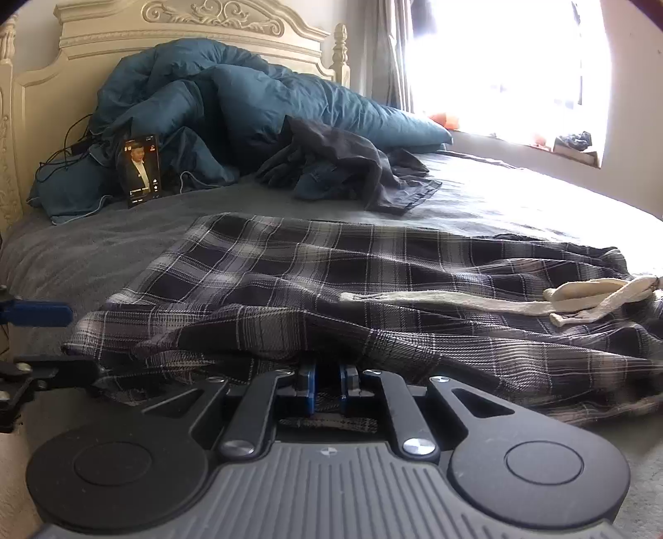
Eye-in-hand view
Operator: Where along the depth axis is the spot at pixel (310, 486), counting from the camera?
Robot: The spot at pixel (310, 486) sits about 4.7 cm away.
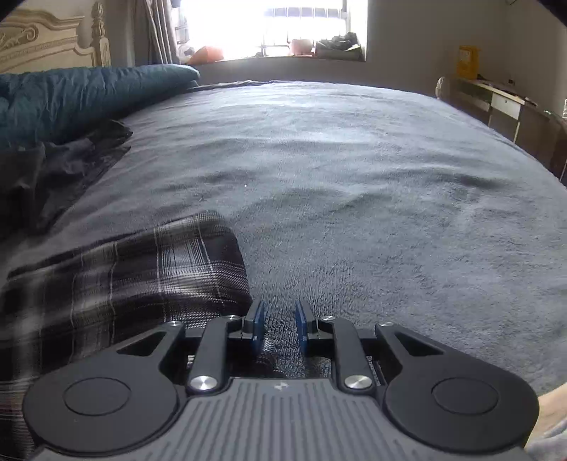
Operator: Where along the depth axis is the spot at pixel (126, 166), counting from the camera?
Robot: The spot at pixel (126, 166) sits about 38.3 cm away.
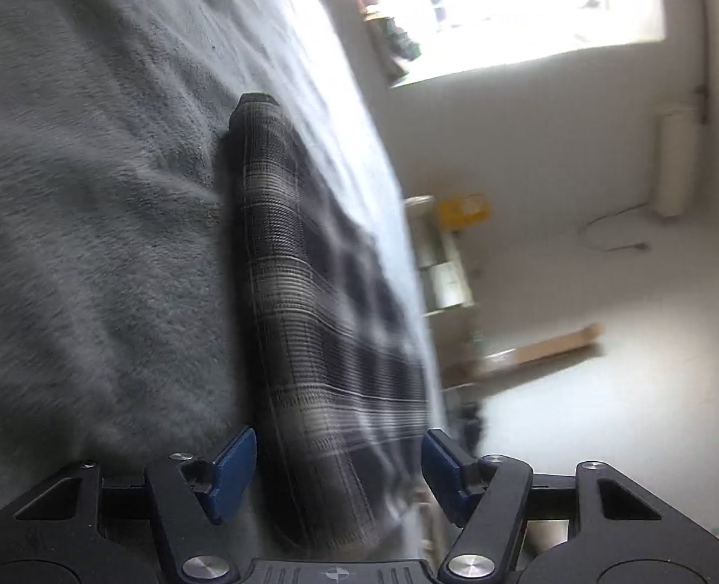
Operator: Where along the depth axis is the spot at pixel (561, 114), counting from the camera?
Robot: The spot at pixel (561, 114) sits about 217.7 cm away.
